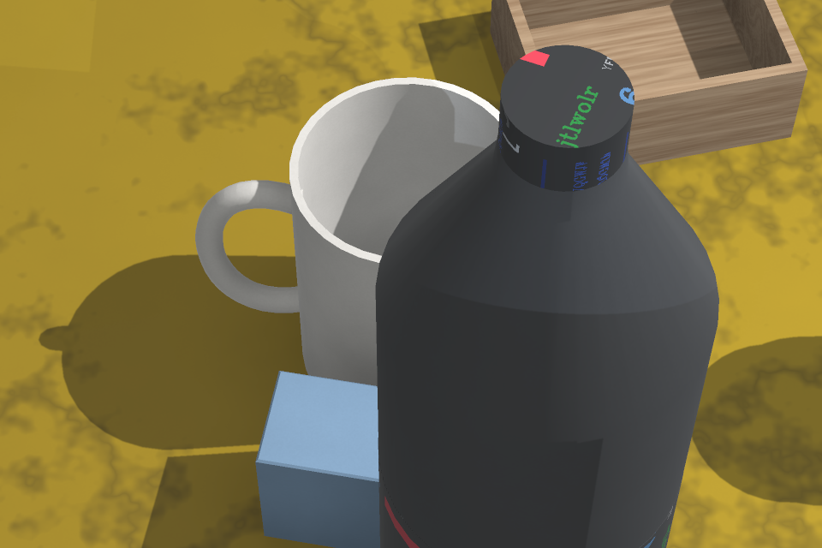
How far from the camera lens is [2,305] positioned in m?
0.79

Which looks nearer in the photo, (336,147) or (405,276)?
(405,276)

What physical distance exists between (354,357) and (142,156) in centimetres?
16.4

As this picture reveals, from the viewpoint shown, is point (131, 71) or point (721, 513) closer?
point (721, 513)

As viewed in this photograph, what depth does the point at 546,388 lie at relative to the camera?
19.09 inches

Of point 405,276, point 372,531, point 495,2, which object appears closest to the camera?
point 405,276

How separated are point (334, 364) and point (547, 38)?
0.680 ft

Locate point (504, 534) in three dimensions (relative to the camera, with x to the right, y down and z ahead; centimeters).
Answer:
(2.5, 6.9, 53.4)

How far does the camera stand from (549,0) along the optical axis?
86.1 cm

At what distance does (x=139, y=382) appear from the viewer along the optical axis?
30.48 inches

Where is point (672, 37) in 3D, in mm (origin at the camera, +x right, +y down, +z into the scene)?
(113, -102, 871)

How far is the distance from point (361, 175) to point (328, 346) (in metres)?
0.07

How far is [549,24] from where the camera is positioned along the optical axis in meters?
0.87

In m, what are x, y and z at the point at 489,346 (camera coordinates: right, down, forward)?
(0.019, 0.017, 0.484)

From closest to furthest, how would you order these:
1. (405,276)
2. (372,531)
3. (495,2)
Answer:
(405,276) < (372,531) < (495,2)

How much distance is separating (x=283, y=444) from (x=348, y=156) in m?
0.11

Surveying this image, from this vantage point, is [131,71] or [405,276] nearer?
[405,276]

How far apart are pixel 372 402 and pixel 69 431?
130 millimetres

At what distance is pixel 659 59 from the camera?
0.86 m

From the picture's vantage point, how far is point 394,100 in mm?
722

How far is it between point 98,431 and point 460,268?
0.31 meters

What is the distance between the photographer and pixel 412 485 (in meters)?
0.54

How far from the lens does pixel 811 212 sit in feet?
2.69
